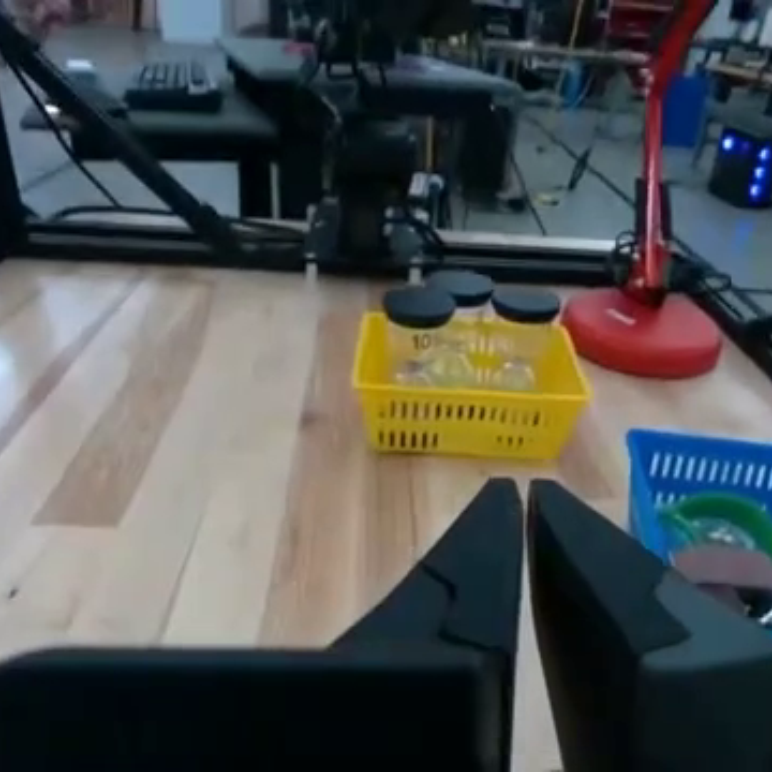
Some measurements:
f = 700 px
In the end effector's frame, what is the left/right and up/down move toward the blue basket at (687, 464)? right 12.5 centimetres and down 13.0 centimetres
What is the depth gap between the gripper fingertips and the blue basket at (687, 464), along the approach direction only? approximately 27.6 centimetres
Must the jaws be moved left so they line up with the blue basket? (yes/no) no
